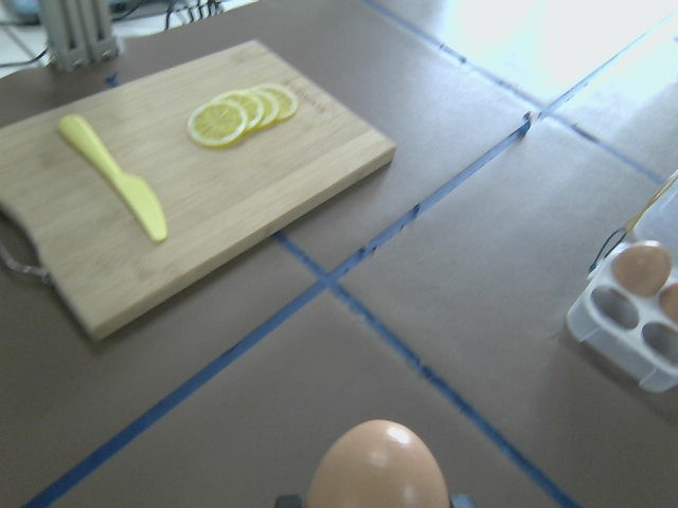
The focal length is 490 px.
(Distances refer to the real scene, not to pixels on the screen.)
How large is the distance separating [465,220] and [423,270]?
7.8 cm

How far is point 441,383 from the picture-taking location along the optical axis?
36.0cm

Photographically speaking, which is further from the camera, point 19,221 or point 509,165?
point 509,165

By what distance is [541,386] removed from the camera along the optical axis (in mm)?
375

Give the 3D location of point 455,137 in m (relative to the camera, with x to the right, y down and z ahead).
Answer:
(0.126, -0.131, 0.538)

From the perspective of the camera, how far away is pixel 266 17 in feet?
2.11

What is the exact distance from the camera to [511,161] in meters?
0.52

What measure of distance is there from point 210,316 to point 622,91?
599mm

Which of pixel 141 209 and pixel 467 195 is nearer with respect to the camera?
pixel 141 209

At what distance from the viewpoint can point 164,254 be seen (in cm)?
37.8

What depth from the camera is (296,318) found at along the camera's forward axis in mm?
370

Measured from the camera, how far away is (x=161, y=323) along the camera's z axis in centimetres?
35.8

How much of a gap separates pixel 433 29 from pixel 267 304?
0.50 m

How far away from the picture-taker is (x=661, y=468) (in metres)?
0.35

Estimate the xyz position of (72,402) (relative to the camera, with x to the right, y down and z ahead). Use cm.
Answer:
(-17.2, 9.4, 31.6)

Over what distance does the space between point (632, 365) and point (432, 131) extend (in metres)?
0.30

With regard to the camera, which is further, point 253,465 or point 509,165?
point 509,165

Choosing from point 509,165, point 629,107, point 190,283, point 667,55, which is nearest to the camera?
point 190,283

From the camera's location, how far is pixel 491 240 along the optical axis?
446 mm

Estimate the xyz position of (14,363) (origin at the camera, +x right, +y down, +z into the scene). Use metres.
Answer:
(-0.215, 0.071, 0.325)

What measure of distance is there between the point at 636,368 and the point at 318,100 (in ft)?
1.25

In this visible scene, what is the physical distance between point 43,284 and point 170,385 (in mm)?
131

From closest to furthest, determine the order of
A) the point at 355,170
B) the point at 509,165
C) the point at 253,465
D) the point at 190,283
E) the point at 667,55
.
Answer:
the point at 253,465, the point at 190,283, the point at 355,170, the point at 509,165, the point at 667,55
